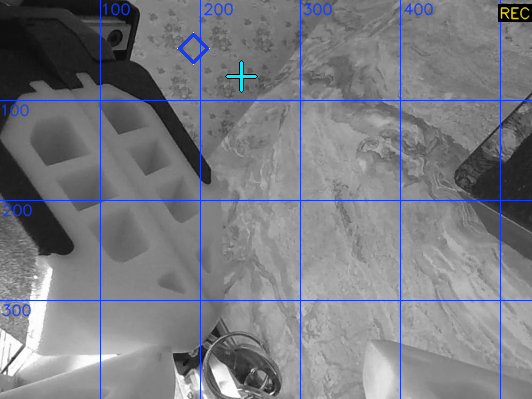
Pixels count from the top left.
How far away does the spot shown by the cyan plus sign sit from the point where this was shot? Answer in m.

0.776 m

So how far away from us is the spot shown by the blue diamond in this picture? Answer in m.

0.715 m

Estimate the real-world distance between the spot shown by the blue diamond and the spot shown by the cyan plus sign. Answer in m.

0.108 m

